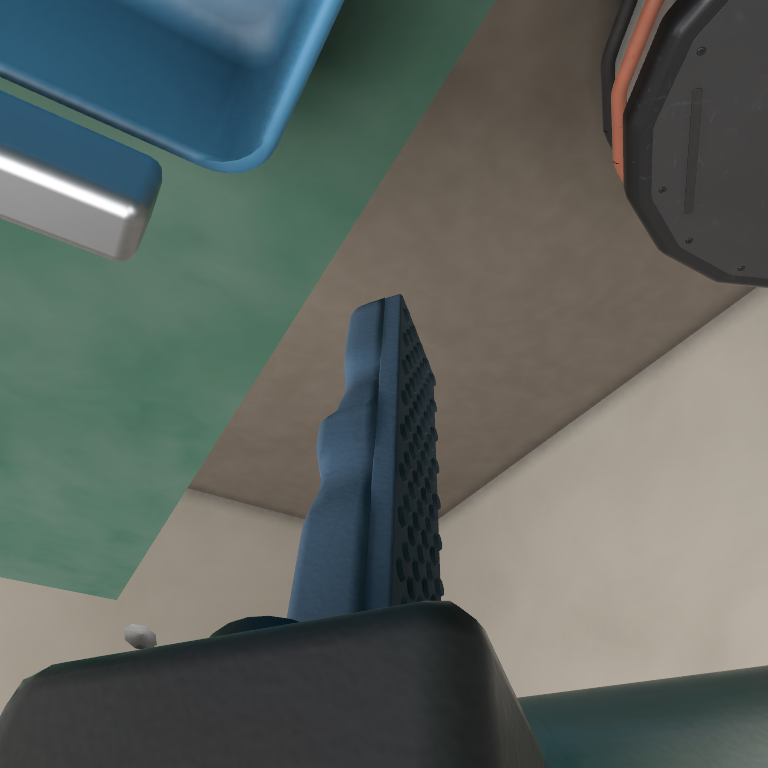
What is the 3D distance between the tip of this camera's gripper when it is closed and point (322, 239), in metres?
0.054

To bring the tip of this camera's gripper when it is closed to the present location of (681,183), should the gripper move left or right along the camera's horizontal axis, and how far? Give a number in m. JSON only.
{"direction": "right", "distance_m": 0.322}

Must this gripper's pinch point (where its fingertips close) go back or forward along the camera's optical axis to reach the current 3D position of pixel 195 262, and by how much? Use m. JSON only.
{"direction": "forward", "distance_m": 0.047}

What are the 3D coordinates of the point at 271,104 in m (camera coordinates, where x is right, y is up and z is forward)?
(-0.019, 0.047, 0.111)

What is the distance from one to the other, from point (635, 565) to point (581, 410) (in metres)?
0.380

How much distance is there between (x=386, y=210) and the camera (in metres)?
1.061

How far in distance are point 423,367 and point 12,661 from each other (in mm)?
1618

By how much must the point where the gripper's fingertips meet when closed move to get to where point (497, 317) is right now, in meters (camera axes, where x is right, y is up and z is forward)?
(0.208, 0.116, 1.109)

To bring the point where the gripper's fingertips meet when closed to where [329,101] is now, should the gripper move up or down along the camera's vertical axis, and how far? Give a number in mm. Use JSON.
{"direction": "up", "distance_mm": 52}

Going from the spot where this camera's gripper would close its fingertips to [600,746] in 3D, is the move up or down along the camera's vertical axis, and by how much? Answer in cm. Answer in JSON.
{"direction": "down", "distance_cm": 3.6}

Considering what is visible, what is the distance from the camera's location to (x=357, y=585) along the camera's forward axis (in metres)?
0.078

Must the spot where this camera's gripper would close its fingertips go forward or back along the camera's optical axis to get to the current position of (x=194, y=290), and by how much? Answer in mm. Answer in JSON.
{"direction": "forward", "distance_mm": 56}

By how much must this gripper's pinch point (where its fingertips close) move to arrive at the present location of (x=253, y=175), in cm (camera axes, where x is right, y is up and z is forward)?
(-4.0, 4.1, 2.4)

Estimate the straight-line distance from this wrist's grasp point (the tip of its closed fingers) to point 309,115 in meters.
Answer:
0.057

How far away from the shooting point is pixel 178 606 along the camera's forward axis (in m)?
1.627

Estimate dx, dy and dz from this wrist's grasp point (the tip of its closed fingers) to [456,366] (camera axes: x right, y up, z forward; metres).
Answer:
(0.143, 0.026, 1.226)

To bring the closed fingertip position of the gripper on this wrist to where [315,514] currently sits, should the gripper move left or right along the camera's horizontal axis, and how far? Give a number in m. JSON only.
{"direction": "left", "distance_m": 0.017}

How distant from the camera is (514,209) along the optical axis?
1052 mm

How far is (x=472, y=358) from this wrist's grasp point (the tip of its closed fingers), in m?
1.218

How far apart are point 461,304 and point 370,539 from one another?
1.159m
